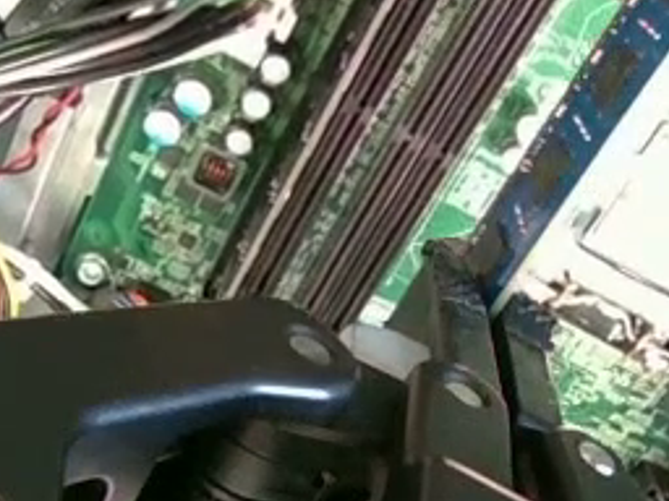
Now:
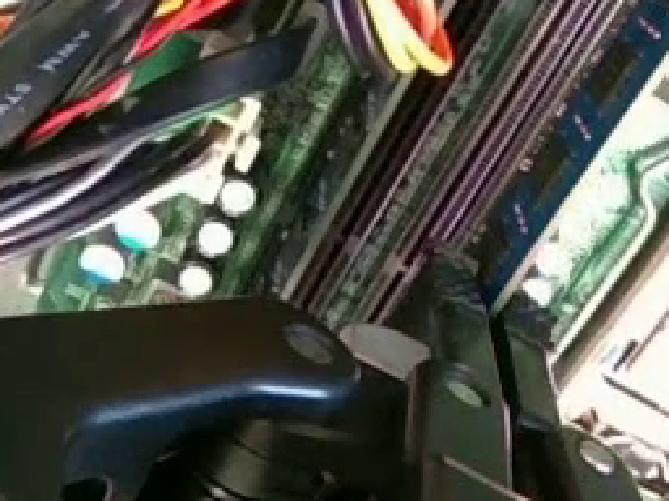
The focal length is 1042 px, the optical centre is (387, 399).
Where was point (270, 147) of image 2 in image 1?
[302, 33]
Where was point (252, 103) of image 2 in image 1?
out of view
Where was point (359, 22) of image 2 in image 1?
out of view
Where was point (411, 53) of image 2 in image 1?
out of view
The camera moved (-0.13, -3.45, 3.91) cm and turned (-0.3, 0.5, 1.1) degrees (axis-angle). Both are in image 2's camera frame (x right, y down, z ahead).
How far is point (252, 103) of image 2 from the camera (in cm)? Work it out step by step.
Match in image 1: out of view, so can't triangulate
Depth by eye ≈ 15.0 cm
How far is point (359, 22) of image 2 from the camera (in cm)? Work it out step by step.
Match in image 1: out of view, so can't triangulate
Depth by eye ≈ 10.4 cm
